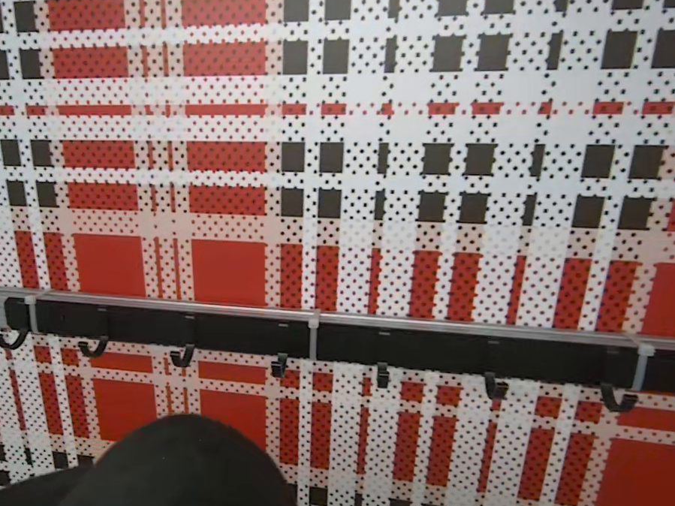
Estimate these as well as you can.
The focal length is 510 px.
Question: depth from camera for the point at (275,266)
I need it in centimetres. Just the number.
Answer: 43.1

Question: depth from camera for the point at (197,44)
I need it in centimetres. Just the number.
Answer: 39.7

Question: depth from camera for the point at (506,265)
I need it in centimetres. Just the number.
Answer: 41.9

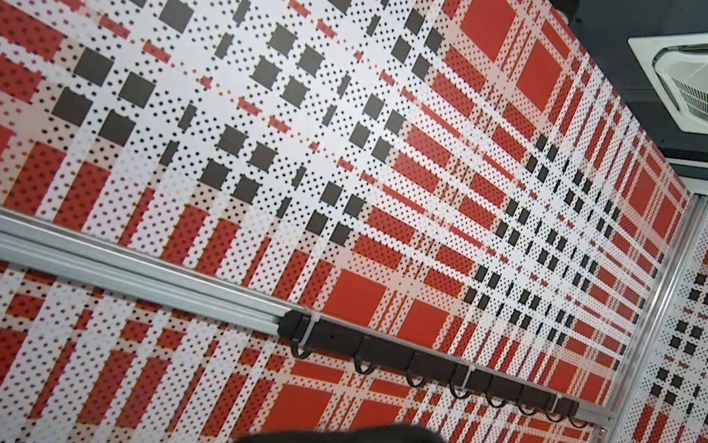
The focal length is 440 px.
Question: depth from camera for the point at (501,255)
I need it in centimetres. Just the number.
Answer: 63.3

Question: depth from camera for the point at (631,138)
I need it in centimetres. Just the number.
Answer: 70.6

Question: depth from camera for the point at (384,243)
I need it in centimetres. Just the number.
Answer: 54.9

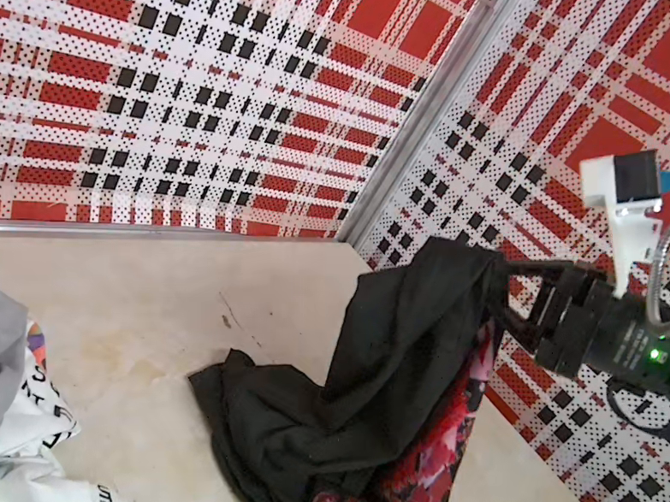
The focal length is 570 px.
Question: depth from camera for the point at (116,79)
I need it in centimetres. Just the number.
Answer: 62.9

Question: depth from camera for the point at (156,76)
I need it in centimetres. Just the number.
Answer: 66.0

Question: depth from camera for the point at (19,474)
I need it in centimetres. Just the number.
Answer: 32.6

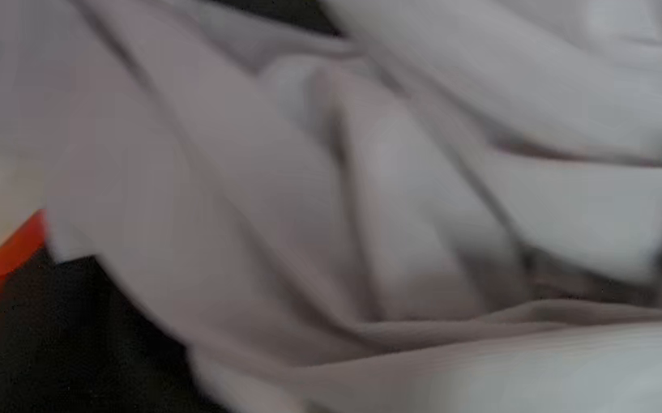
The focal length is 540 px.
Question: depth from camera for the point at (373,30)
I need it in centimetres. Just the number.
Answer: 17.4

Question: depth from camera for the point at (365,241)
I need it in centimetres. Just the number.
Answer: 15.3

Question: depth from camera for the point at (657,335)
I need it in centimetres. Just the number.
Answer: 12.7

